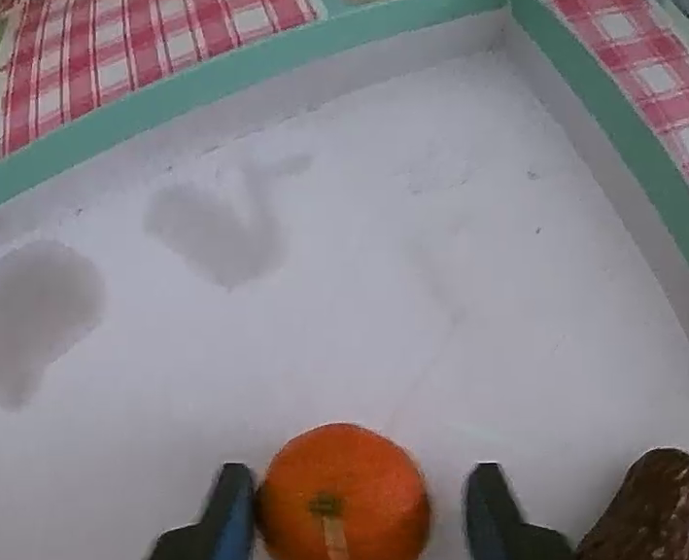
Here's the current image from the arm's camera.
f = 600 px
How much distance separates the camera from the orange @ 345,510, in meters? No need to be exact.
0.10 m from the camera.
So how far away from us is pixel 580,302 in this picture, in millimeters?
Close to 141 mm.
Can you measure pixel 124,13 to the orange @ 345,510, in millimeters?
Around 198 mm, point to point.
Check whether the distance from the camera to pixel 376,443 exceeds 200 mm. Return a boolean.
false
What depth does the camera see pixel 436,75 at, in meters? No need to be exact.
That's 0.17 m.
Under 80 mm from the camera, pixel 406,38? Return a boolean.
false
